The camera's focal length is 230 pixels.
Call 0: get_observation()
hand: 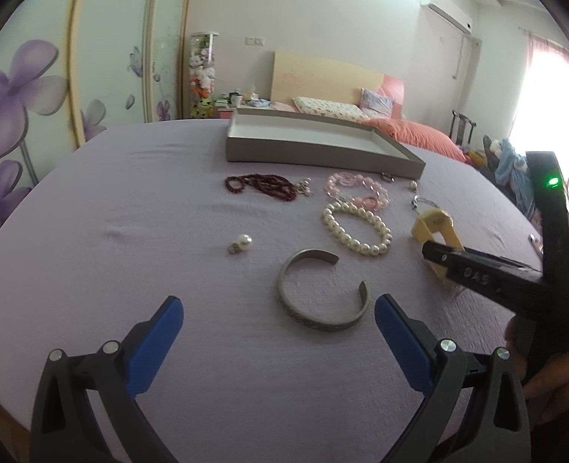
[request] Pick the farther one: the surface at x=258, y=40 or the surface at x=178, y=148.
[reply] the surface at x=258, y=40
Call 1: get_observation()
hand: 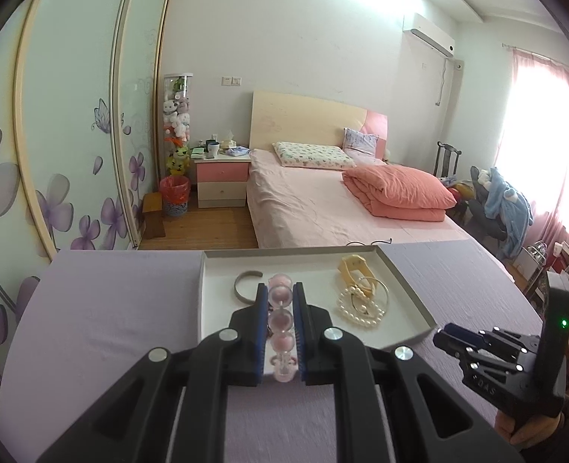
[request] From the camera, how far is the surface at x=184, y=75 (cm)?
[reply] 144.9cm
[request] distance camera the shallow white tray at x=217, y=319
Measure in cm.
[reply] 28.7cm
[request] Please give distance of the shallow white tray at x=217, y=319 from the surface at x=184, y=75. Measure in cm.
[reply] 195.6cm
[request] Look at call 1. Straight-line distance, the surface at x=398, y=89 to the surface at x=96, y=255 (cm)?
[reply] 298.3cm
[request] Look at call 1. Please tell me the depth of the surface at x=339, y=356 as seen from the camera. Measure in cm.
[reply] 6.8cm
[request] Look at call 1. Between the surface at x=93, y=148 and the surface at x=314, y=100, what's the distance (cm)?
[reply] 188.8cm
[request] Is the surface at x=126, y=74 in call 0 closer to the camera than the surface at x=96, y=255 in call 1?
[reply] no
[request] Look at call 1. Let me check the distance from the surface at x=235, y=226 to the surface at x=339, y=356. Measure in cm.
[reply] 178.8cm
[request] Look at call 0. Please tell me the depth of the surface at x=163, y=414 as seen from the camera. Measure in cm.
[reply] 8.1cm
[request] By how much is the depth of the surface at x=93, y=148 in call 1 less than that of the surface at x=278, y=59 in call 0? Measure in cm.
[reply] 96.1cm
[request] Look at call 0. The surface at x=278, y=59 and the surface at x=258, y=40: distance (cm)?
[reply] 29.6cm
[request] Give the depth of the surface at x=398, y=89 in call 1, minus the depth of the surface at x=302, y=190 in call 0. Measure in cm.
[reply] 182.9cm
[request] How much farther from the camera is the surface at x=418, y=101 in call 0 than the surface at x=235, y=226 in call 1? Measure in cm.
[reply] 41.3cm
